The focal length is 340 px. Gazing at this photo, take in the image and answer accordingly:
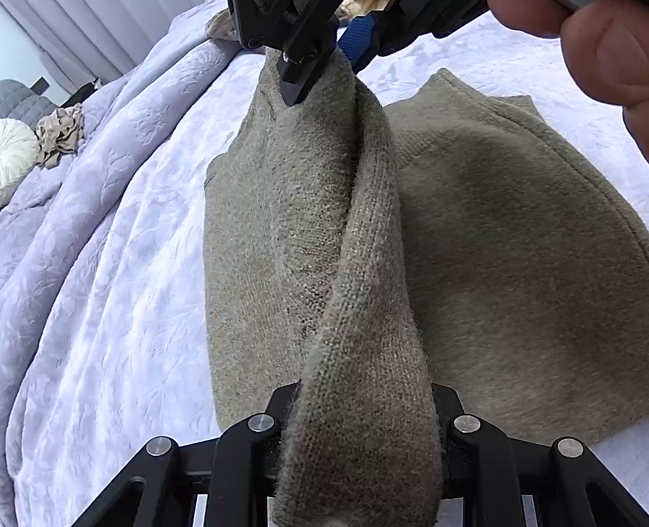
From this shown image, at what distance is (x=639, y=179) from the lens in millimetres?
150

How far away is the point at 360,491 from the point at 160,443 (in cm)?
5.0

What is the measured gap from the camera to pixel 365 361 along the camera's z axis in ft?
0.26

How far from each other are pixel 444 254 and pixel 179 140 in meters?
0.39

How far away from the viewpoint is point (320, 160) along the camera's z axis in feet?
0.38

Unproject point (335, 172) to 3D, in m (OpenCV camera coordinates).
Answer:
(0.003, -0.031, 0.114)

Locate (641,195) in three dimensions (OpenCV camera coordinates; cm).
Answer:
(20.2, -4.7, 14.6)

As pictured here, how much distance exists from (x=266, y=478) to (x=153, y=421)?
0.20m

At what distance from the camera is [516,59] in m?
0.22

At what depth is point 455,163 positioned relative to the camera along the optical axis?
0.16 meters

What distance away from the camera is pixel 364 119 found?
0.12m

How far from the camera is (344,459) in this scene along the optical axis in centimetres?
6.3

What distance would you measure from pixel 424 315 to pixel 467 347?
23 millimetres

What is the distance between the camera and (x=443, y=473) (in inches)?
2.45

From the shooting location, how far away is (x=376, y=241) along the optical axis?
9.7 cm

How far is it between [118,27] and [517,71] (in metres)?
1.88

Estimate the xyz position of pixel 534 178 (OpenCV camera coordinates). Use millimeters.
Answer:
(101, -43, 140)

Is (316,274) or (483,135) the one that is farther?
(483,135)

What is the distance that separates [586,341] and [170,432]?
248 millimetres

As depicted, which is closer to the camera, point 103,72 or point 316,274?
point 316,274

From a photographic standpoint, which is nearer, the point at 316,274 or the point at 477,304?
the point at 316,274

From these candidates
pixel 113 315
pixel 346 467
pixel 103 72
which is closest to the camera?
pixel 346 467

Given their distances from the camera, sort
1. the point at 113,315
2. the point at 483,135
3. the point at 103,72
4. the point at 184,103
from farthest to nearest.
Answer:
the point at 103,72 > the point at 184,103 > the point at 113,315 > the point at 483,135
